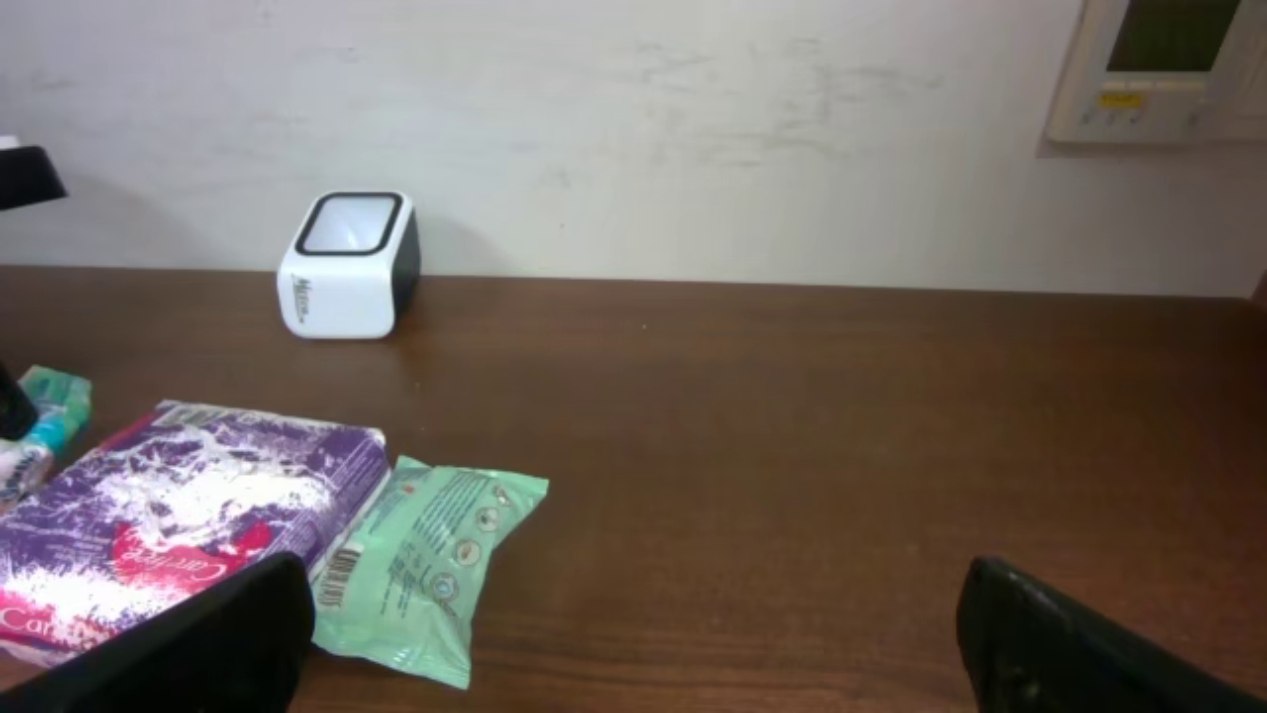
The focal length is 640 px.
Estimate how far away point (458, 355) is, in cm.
50.2
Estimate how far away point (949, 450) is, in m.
0.402
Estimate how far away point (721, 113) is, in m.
0.546
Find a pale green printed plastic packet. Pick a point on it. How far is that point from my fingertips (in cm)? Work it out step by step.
Where the fingertips would meet: pixel (626, 590), depth ≈ 9.5 cm
Pale green printed plastic packet: pixel (402, 577), depth ≈ 26.0 cm
Forward = object depth − fingertip depth = 26.0 − 9.5 = 16.5 cm
Right of the fingertips ≈ -9.1 cm
Down from the fingertips ≈ 5.6 cm
Straight-line distance = √(forward² + right² + down²) = √(16.5² + (-9.1)² + 5.6²) = 19.7 cm
